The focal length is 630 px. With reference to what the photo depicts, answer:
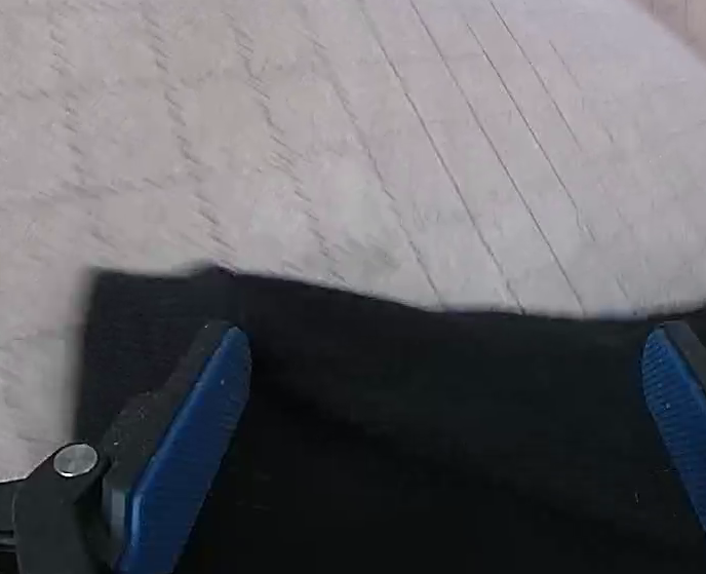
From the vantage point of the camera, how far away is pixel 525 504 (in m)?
0.163

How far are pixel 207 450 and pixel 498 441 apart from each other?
0.291ft

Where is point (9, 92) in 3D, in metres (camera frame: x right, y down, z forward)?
(-0.100, -0.049, 0.155)

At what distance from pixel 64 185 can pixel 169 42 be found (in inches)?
2.72

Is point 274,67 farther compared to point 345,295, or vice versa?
point 274,67

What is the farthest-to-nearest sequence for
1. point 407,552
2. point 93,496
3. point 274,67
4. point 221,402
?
point 274,67, point 407,552, point 221,402, point 93,496

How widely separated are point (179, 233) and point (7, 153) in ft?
0.173

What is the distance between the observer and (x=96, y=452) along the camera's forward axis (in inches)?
3.28

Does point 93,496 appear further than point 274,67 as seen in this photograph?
No

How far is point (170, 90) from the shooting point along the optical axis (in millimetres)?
186

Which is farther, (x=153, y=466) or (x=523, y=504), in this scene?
(x=523, y=504)

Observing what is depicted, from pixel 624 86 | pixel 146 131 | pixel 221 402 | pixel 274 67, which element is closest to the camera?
pixel 221 402

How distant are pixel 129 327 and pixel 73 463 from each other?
0.234ft

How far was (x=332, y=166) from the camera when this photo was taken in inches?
8.16

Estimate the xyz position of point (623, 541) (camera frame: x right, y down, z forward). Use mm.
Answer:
(75, 79, 163)

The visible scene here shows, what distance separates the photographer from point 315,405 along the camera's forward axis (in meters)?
0.158

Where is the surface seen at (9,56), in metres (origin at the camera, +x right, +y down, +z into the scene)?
(-0.105, -0.061, 0.159)

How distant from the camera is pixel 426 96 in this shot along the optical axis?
24.9cm

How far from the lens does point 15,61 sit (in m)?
0.160

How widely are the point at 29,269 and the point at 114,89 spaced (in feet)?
0.215

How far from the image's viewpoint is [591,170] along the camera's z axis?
287 millimetres

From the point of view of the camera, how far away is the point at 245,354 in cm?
12.0

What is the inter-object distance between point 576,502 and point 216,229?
0.125m
